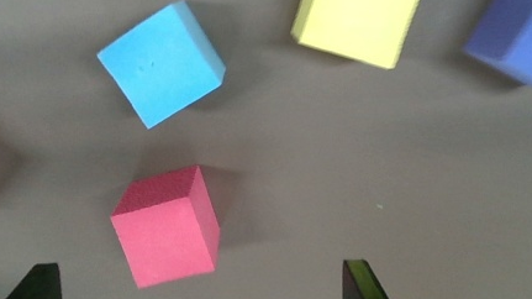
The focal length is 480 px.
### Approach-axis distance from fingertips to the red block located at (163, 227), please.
Approximately 16.8 centimeters.

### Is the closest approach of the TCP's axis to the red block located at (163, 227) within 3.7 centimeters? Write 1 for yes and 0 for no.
0

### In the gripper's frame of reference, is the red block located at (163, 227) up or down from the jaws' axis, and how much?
Down by 5.3 centimeters.

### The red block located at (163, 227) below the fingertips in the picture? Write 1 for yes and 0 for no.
0.

